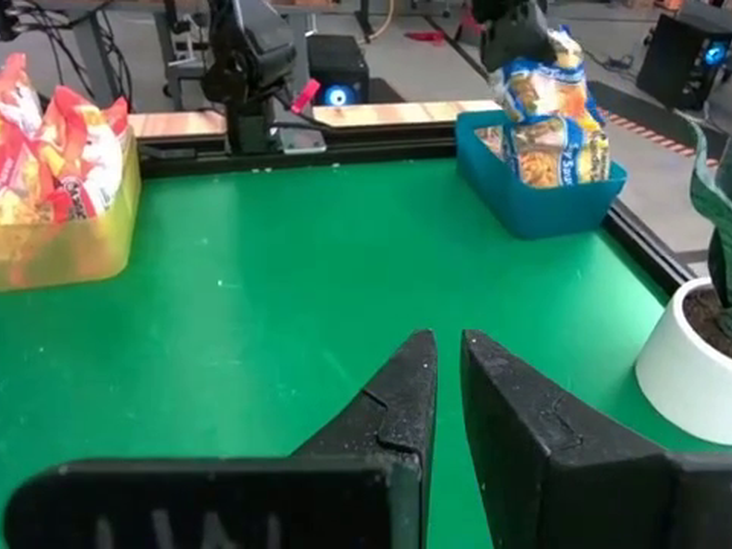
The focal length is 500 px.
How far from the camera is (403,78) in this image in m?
3.170

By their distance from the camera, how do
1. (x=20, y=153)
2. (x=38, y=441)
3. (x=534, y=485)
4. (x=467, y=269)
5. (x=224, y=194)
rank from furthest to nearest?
(x=224, y=194) → (x=467, y=269) → (x=20, y=153) → (x=38, y=441) → (x=534, y=485)

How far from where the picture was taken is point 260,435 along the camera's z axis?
330mm

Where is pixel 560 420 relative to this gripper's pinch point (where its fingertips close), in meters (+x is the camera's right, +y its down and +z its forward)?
(0.006, 0.001, -0.042)

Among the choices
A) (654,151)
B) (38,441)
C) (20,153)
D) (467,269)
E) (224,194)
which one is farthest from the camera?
(654,151)

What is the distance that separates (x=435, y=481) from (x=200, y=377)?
0.590 ft

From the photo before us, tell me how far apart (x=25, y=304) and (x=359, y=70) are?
183.8 cm

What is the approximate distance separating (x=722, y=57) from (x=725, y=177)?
353.8 cm

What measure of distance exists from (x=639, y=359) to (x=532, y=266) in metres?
0.135

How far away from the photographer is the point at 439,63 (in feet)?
11.328

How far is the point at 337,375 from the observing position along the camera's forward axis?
368 millimetres

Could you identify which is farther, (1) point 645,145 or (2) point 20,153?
(1) point 645,145

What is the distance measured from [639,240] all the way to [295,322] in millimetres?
350

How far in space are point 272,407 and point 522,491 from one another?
11.72 inches

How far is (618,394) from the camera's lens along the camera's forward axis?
0.356 meters

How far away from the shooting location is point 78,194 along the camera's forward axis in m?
0.391

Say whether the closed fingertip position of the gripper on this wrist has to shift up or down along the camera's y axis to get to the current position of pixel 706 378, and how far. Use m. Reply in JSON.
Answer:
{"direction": "down", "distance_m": 0.050}

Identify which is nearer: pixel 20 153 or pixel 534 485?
pixel 534 485

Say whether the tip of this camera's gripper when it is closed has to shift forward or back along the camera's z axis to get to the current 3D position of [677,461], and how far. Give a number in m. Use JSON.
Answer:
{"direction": "back", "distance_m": 0.071}

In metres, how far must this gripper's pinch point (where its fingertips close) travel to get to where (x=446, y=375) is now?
0.270

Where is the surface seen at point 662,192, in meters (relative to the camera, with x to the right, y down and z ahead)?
(1.407, -0.388, 2.237)

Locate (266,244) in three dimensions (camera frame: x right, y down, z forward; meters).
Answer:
(-0.094, -0.029, 0.488)

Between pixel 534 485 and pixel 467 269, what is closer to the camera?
pixel 534 485

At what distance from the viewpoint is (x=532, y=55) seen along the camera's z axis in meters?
0.413

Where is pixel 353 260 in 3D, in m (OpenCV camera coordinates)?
(-0.011, -0.014, 0.472)

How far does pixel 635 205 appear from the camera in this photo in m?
2.147

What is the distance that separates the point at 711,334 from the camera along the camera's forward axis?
316mm
